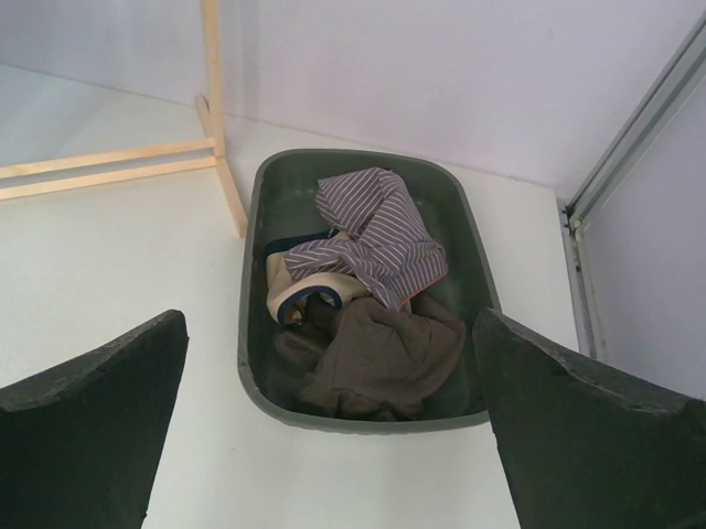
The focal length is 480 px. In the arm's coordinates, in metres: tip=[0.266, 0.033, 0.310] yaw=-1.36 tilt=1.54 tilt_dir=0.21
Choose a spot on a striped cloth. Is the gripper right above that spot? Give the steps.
Striped cloth: pixel (392, 254)
Going straight down, the gripper lands at: (298, 505)
Offset right in the picture ≈ 0.079 m
Offset up in the picture ≈ 0.211 m
Picture right, in the arm's axes = (cos(yaw), sin(yaw)) = (cos(-1.36), sin(-1.36)) = (0.209, -0.978)
Picture up, in the arm's axes = (-sin(yaw), cos(yaw)) = (0.978, 0.209)
Move = offset right · picture right + offset up · picture up = 0.079 · (0.209, -0.978) + 0.211 · (0.978, 0.209) = (0.223, -0.033) m
Target = tip + move = (0.266, 0.033) + (0.223, -0.033) = (0.489, 0.000) m
Length of the move = √(0.223² + (-0.033)²) = 0.225 m
Lined up (within 0.02 m)? 0.225 ≥ 0.02, so no
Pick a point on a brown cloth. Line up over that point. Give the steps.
Brown cloth: pixel (382, 352)
Going straight down, the gripper lands at: (298, 505)
Offset right in the picture ≈ 0.067 m
Offset up in the picture ≈ 0.117 m
Picture right, in the arm's axes = (cos(yaw), sin(yaw)) = (cos(-1.36), sin(-1.36)) = (0.209, -0.978)
Picture up, in the arm's axes = (-sin(yaw), cos(yaw)) = (0.978, 0.209)
Move = offset right · picture right + offset up · picture up = 0.067 · (0.209, -0.978) + 0.117 · (0.978, 0.209) = (0.128, -0.041) m
Target = tip + move = (0.266, 0.033) + (0.128, -0.041) = (0.394, -0.008) m
Length of the move = √(0.128² + (-0.041)²) = 0.134 m
Lined up already (within 0.02 m)? 0.134 ≥ 0.02, so no
